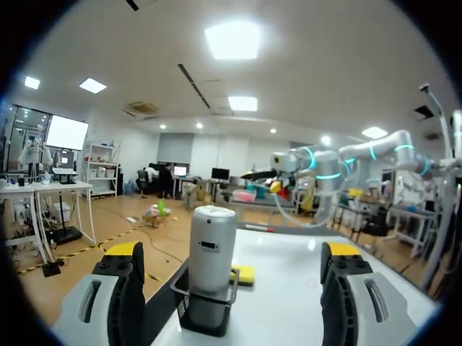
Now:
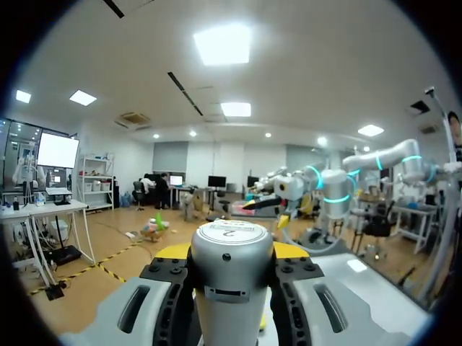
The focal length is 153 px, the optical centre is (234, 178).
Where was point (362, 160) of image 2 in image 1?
[356, 149]
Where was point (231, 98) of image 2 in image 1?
[238, 92]
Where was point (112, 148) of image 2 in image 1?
[118, 136]
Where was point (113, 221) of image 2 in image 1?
[116, 207]
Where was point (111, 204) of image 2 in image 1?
[114, 191]
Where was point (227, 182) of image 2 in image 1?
[230, 175]
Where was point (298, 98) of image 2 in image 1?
[303, 95]
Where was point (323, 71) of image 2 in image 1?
[327, 70]
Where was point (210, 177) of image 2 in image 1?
[214, 169]
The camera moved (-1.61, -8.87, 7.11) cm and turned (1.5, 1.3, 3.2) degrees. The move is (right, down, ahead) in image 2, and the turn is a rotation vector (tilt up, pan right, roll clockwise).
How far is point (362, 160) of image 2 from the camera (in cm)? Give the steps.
Match in image 1: (356, 149)
Lens distortion: too large to triangulate
Estimated depth ≈ 58.2 cm
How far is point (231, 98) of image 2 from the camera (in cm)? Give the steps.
Match in image 1: (238, 92)
Lens distortion: too large to triangulate
Estimated depth ≈ 264.3 cm
